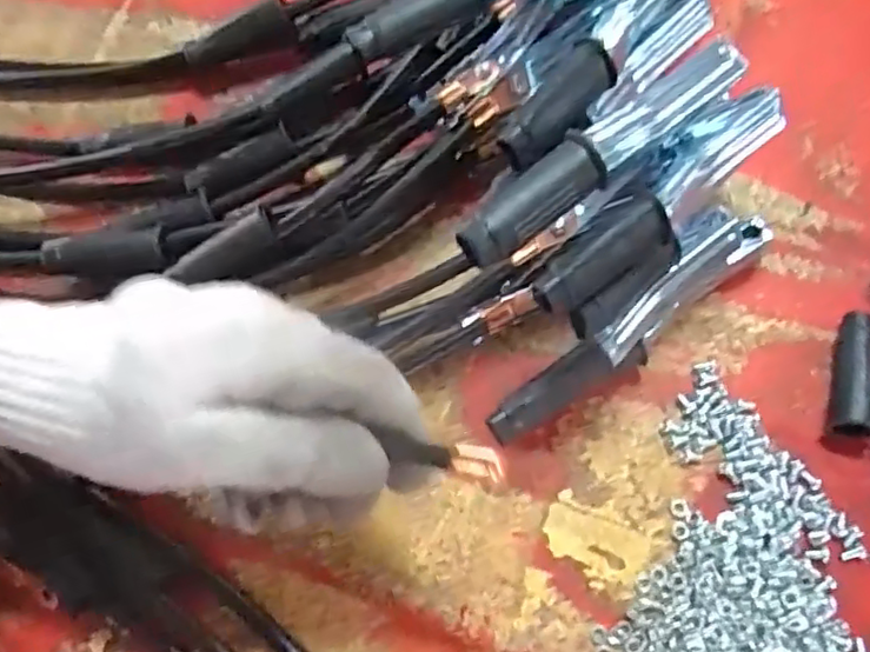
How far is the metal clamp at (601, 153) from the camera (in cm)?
29.1
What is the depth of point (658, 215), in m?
0.29
